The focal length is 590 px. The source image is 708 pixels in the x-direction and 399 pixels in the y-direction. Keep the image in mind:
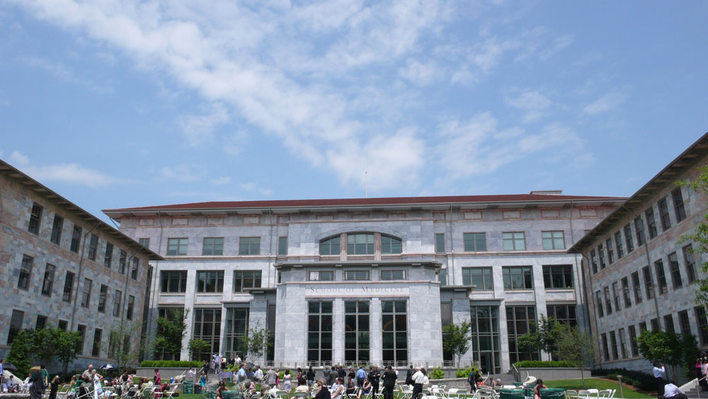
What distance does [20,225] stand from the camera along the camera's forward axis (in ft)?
109

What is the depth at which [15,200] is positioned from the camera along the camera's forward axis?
3297 cm

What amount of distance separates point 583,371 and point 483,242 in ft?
54.8

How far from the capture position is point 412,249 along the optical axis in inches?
1976

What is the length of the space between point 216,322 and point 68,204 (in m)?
18.5

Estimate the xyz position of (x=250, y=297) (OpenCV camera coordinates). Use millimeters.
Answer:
(-9041, 8516, 51844)

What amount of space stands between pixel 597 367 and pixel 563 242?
11371 mm

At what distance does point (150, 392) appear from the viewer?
2528 centimetres

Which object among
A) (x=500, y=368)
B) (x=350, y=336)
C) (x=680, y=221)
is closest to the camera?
(x=680, y=221)

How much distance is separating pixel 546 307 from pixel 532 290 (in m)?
1.83

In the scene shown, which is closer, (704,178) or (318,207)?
(704,178)

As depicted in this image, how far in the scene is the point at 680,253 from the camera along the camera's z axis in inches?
1227

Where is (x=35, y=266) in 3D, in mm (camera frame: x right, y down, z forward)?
(-18476, 3864, 34531)

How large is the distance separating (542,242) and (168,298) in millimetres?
33258

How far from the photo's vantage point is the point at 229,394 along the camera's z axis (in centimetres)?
2181

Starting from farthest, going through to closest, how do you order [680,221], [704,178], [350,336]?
[350,336], [680,221], [704,178]

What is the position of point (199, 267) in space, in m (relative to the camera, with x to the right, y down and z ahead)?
(-13.87, 6.09, 53.31)

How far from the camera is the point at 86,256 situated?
134 feet

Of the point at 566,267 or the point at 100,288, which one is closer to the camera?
the point at 100,288

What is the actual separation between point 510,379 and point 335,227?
19059mm

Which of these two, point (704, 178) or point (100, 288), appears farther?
point (100, 288)

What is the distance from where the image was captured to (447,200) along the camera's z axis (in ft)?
187

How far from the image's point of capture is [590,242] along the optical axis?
4544 cm
